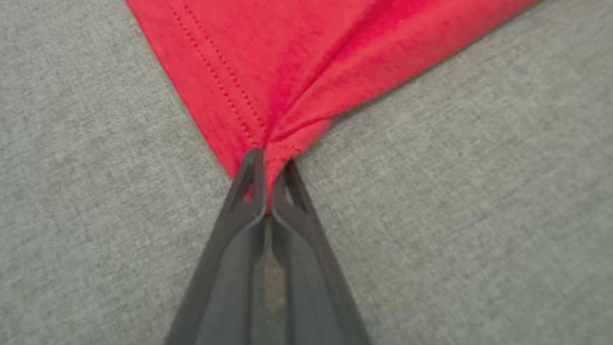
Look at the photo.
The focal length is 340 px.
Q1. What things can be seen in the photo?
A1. Red cloth, gripper fingers, grey fabric surface

Q2. Can you tell how far the point at [129, 185] is from the camera? A rough figure will do.
A2. It's roughly 88 millimeters from the lens.

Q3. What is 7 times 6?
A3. 7 times 6 is 42.

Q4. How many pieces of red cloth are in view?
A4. There is one piece of red cloth.

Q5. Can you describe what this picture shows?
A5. A dark gripper is pinching the corner of a red, stitched piece of cloth on a grey fabric surface.

Q6. From the camera, how far is the red fabric at [300, 29]? A rough figure will do.
A6. It's about 105 millimeters away.

